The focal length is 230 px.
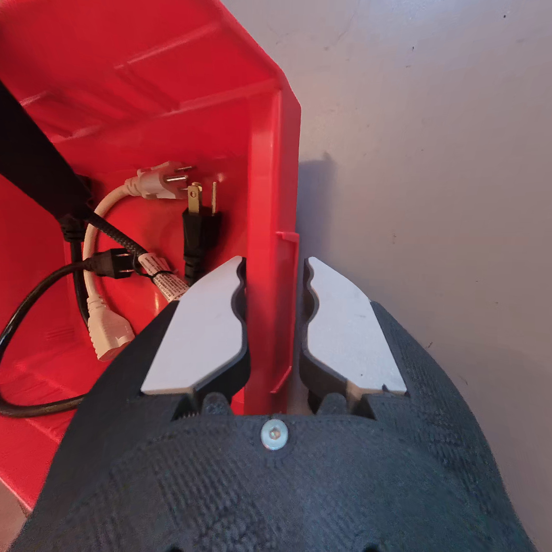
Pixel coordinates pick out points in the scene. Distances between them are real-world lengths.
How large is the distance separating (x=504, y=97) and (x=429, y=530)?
0.157m

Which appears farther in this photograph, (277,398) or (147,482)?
(277,398)

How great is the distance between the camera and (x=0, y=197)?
21.4 centimetres

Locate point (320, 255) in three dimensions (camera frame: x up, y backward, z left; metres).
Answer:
(0.013, -0.146, -0.028)

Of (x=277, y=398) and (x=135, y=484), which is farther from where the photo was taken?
(x=277, y=398)

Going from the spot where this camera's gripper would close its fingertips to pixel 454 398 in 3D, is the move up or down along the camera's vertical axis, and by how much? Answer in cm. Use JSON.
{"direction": "down", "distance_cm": 4.1}

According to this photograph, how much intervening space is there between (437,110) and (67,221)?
29.3cm

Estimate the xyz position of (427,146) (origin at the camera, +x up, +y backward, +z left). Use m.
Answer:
(0.065, -0.117, -0.076)

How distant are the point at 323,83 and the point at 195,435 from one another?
0.567 feet

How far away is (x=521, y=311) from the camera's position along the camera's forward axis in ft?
0.359

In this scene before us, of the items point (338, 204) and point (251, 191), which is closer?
point (251, 191)

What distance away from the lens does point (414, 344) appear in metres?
0.075

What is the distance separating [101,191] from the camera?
222 millimetres

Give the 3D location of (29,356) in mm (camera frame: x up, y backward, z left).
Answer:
(-82, -237, 252)

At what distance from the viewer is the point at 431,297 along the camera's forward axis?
4.89 inches

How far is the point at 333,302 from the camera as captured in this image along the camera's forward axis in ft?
0.305

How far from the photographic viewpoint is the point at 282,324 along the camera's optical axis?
11.7cm

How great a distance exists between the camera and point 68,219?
214 mm

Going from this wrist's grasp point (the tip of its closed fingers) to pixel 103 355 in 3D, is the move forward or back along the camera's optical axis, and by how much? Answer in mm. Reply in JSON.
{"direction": "forward", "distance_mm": 56}

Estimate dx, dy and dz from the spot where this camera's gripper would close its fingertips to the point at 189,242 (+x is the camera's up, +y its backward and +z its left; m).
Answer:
(0.013, -0.010, 0.057)

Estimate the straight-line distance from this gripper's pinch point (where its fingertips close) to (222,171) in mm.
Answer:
73

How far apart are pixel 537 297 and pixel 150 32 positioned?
0.189 meters

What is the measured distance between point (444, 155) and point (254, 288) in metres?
0.114

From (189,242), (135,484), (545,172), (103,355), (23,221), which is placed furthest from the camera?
(23,221)

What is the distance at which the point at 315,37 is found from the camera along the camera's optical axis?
13.2 centimetres

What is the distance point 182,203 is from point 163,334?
13.4 centimetres

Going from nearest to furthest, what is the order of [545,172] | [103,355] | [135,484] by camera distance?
[135,484]
[545,172]
[103,355]
